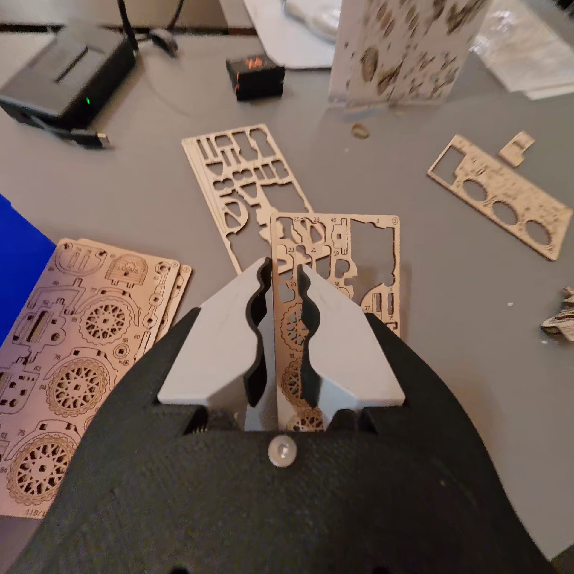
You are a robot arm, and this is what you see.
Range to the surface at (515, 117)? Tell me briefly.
Approximately 34.2 cm.
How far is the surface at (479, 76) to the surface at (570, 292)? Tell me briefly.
Just about 34.7 cm.
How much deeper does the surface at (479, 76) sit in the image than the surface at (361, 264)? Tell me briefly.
Just about 13.9 cm.
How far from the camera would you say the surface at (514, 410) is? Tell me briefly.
Close to 20.0 cm.
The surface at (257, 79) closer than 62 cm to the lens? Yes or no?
Yes.
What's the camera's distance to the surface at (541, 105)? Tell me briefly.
It's about 36.1 cm away.
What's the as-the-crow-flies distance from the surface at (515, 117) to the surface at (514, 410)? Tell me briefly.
That's roughly 39.5 cm.
